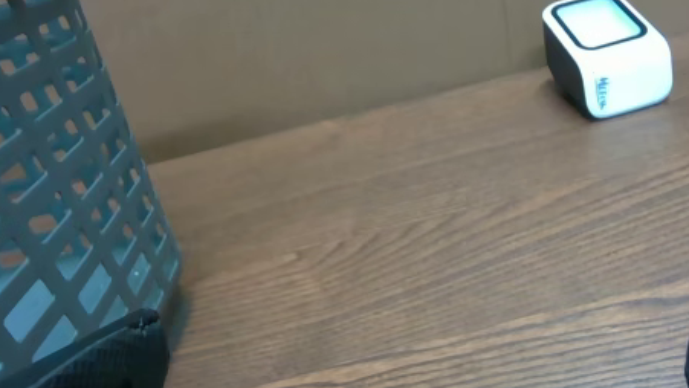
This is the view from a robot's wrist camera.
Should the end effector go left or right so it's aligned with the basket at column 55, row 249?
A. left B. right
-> A
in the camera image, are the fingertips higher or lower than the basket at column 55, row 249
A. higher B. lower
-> B
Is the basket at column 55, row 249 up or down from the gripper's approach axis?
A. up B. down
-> B
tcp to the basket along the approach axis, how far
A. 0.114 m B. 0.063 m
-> A
